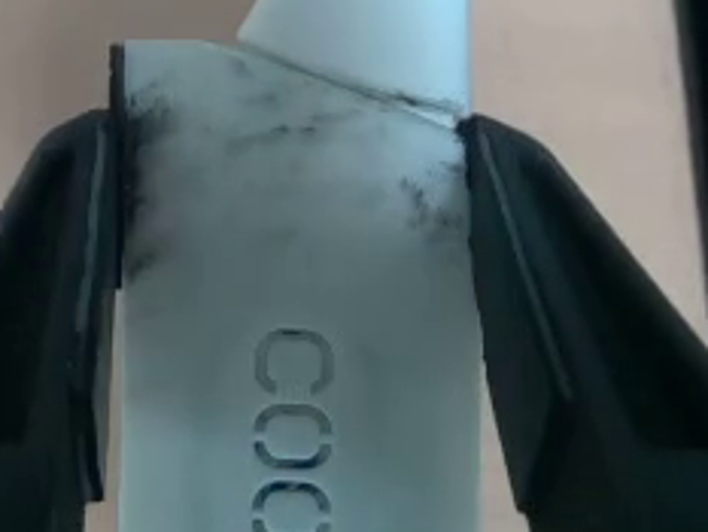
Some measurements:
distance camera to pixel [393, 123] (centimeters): 13.7
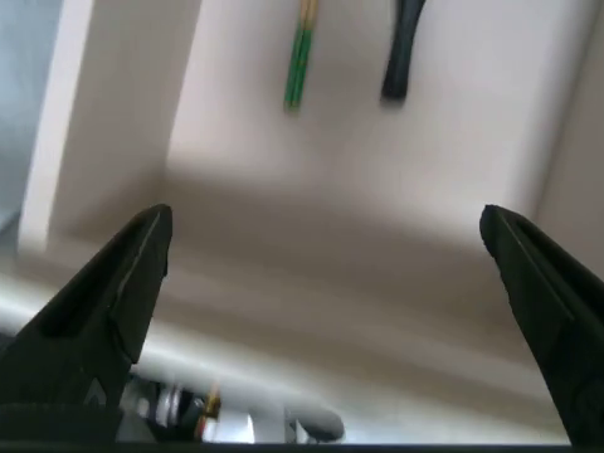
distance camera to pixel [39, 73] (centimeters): 80.8
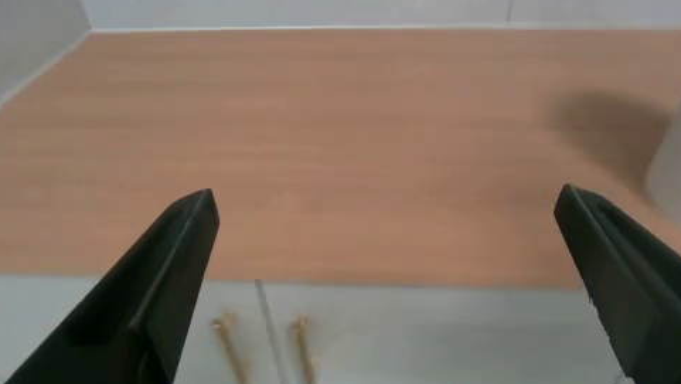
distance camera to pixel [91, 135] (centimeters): 59.9
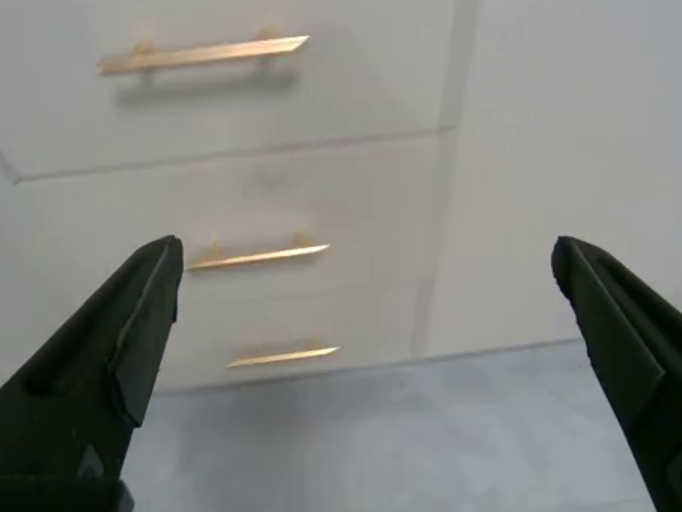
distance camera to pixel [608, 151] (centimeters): 49.7
